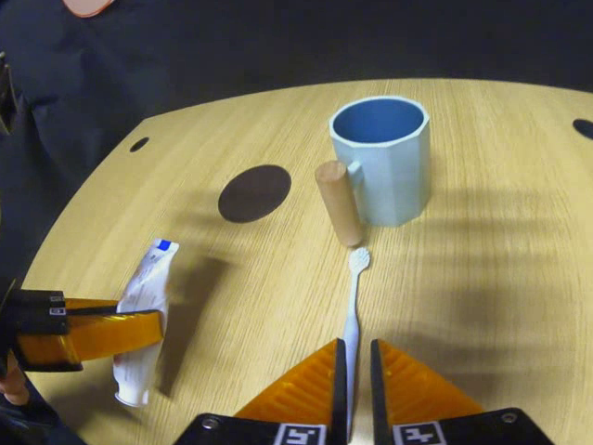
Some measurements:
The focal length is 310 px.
Q1. Looking at this photo, what's the depth of the tube seen at (146,294)? Use a full sentence.
A1. The tube seen at (146,294) is at a depth of 19.1 cm.

Q2. Quick check: how far is the tube seen at (146,294) from the cup seen at (385,159)? Use a full sentence.
A2. The straight-line distance between the tube seen at (146,294) and the cup seen at (385,159) is 20.1 cm.

Q3. Compute the depth of the coaster seen at (254,194) in camera coordinates. Use a full sentence.
A3. The estimated depth of the coaster seen at (254,194) from the camera is 35.0 cm.

Q4. Give me the difference in range between pixel (191,176) and pixel (294,265), the first being farther. Use a full sentence.
A4. The depth of pixel (191,176) exceeds that of pixel (294,265) by 15.8 cm.

Q5. Now find how far pixel (347,58) is from pixel (191,176). Tell me briefly.
A5. Pixel (191,176) and pixel (347,58) are 33.2 cm apart.

